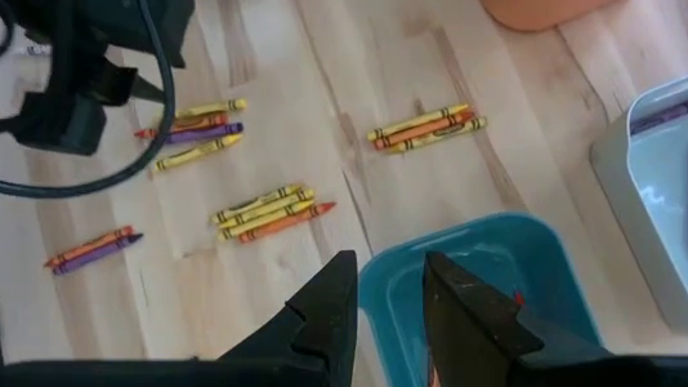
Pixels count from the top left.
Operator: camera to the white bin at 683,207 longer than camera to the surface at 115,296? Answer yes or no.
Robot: no
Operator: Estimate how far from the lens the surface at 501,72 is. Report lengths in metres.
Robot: The depth is 0.371 metres.
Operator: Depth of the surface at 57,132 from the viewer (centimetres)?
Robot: It's about 26.0 centimetres away.
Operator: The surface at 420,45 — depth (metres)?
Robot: The camera is 0.386 metres from the surface at 420,45.
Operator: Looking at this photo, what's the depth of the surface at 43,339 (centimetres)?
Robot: Around 39.6 centimetres.
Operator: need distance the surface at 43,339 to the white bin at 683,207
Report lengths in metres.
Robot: It comes to 0.577 metres.
